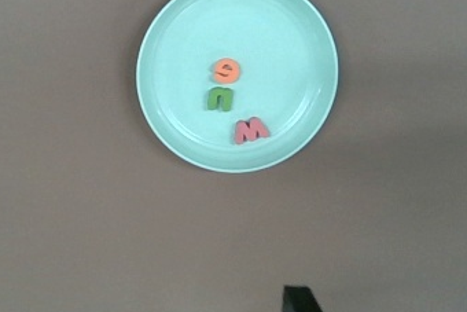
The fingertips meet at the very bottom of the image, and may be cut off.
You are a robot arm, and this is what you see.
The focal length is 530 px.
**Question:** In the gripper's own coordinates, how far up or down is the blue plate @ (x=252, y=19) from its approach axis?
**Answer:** The gripper's vertical error to the blue plate @ (x=252, y=19), expressed in its own frame, is 10.0 cm up.

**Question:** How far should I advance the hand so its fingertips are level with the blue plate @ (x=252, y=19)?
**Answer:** The remaining forward travel before the fingers are even with the blue plate @ (x=252, y=19) is 37.8 cm.

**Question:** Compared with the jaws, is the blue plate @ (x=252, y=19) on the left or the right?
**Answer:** Relative to the gripper, the blue plate @ (x=252, y=19) is on the right.

